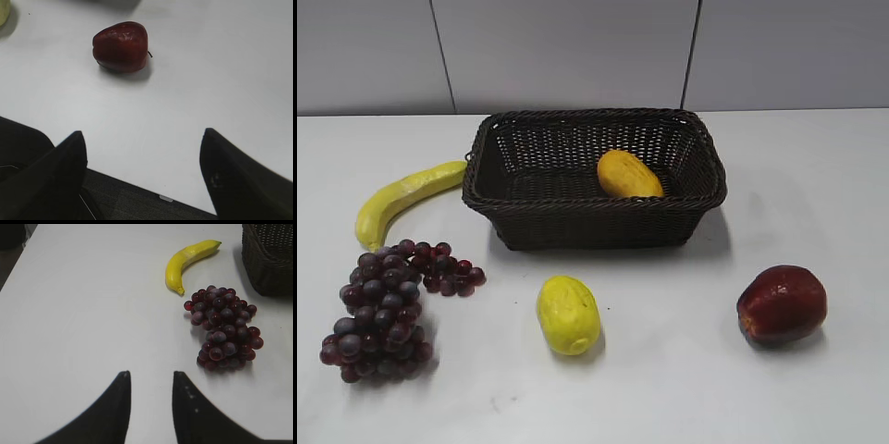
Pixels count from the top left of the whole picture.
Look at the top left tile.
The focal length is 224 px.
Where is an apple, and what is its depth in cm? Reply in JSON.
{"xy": [121, 45], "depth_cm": 27.7}
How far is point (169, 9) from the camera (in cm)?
38.8
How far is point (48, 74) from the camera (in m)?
0.32
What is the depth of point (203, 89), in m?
0.33
